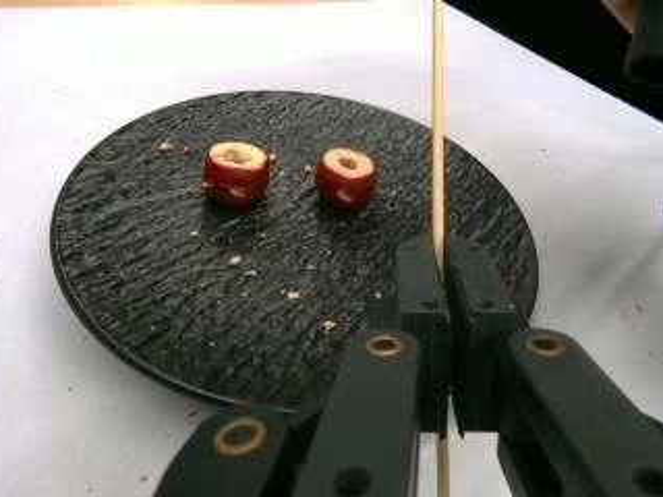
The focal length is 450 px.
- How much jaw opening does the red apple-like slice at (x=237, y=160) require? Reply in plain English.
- The width across the red apple-like slice at (x=237, y=160) works out to 2.8 centimetres.
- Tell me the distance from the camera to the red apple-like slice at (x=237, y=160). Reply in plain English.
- The distance from the camera to the red apple-like slice at (x=237, y=160) comes out to 21.0 centimetres.
